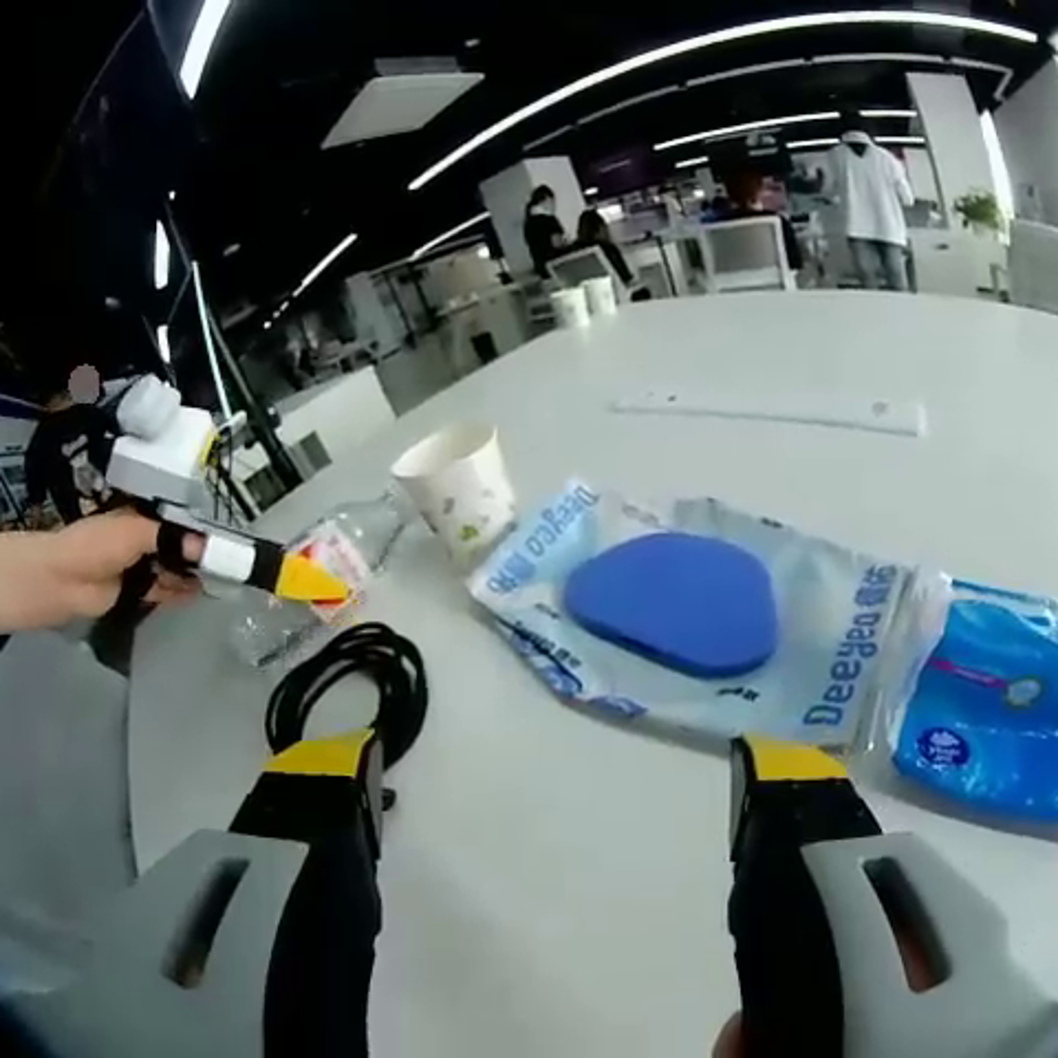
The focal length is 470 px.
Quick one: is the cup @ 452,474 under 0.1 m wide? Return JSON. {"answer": true}
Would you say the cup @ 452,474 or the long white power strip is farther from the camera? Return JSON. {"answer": "long white power strip"}
